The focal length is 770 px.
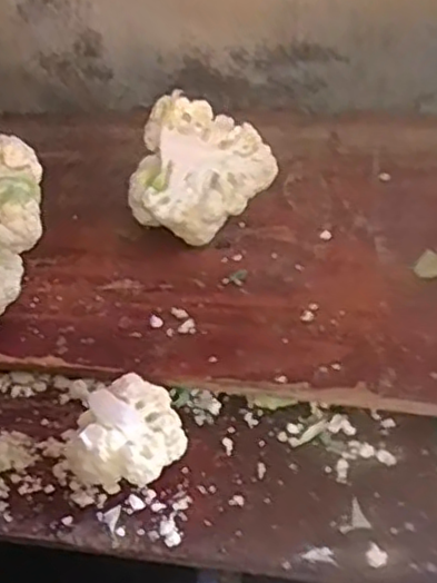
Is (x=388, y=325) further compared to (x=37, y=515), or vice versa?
(x=388, y=325)

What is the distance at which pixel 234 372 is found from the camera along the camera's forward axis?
676 millimetres

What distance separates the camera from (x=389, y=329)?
0.736m

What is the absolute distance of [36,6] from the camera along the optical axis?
3.775 feet

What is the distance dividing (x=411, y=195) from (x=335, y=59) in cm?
26.2

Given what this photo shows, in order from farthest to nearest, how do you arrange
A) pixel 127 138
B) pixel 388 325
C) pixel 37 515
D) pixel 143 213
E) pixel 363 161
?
1. pixel 127 138
2. pixel 363 161
3. pixel 143 213
4. pixel 388 325
5. pixel 37 515

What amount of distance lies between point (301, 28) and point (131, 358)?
620 mm

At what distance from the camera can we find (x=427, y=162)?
3.466 ft

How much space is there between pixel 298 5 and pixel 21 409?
27.60 inches

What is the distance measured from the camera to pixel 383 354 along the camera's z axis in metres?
0.705

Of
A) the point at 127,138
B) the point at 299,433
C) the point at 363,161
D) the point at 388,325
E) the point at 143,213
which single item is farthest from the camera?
the point at 127,138

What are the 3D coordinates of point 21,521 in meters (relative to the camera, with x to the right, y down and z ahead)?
(-0.155, 0.181, 0.587)

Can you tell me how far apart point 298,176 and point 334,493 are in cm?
49.6

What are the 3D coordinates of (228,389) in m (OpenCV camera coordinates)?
(0.009, 0.087, 0.679)

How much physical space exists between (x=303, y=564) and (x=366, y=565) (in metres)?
0.044

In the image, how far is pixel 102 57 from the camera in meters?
1.162

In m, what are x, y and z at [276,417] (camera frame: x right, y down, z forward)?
(0.050, 0.109, 0.667)

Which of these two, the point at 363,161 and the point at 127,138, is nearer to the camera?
the point at 363,161

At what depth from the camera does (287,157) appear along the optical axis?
103.7cm

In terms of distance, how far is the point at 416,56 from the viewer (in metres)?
1.110

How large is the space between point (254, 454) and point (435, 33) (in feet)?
2.318

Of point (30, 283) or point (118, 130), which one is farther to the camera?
point (118, 130)

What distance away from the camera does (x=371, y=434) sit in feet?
2.150
